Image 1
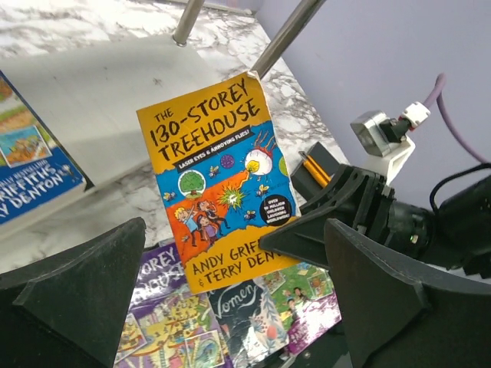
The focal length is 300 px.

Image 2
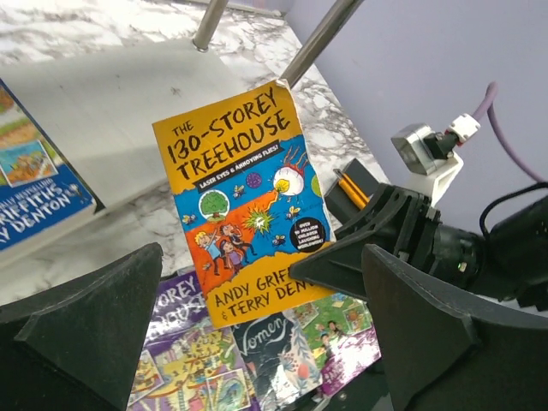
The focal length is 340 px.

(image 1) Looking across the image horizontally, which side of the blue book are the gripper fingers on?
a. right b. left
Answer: a
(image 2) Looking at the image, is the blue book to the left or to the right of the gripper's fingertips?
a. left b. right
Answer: a
